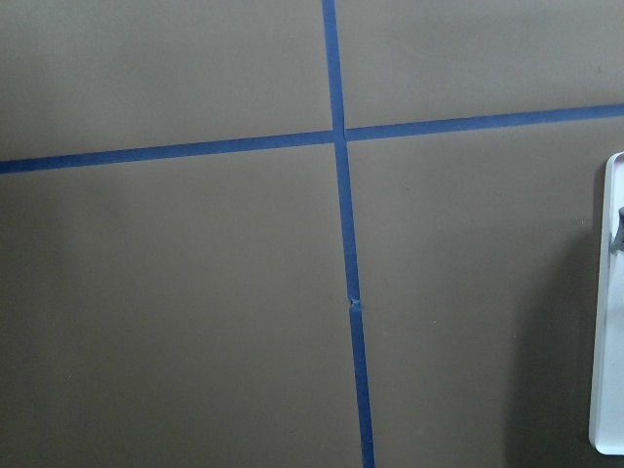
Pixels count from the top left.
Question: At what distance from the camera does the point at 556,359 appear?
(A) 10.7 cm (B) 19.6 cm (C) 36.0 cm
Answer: C

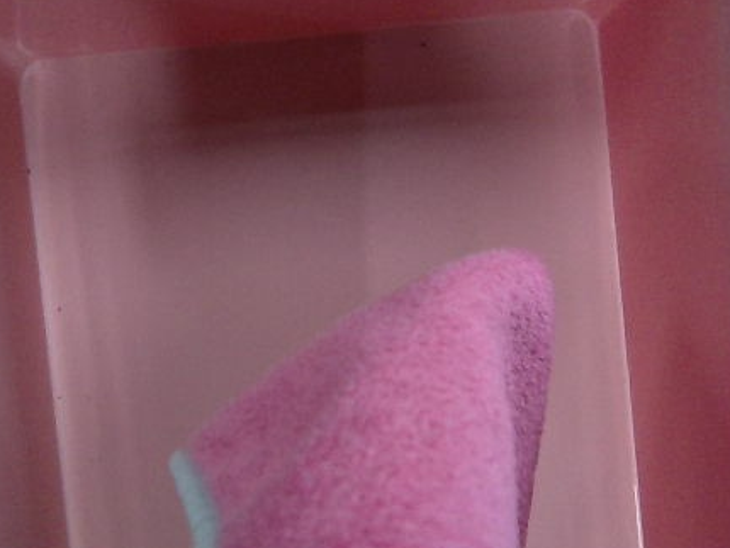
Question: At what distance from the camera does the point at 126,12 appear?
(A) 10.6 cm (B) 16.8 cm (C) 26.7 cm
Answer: C

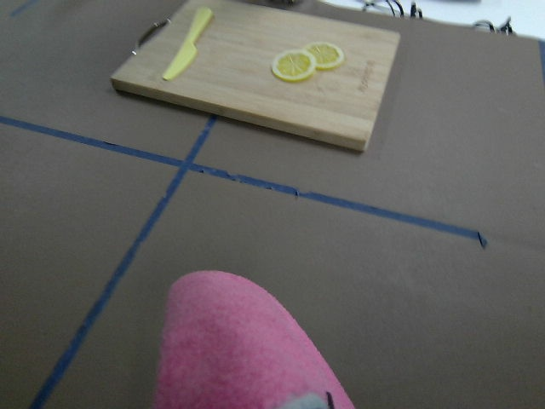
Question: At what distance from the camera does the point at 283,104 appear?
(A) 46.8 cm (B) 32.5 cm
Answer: A

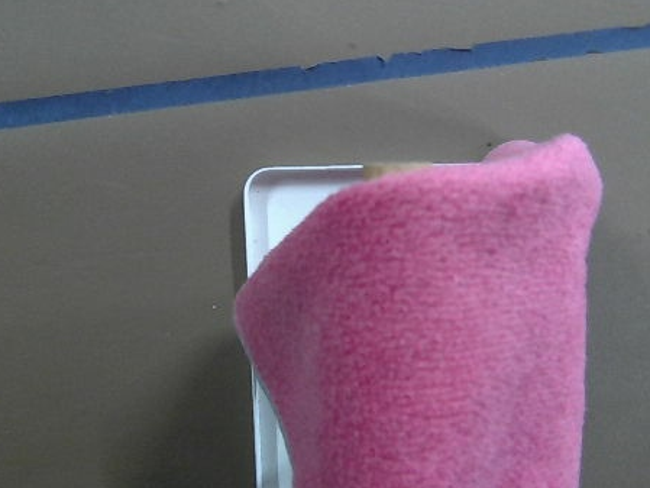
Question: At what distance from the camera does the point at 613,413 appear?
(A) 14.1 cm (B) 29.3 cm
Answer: B

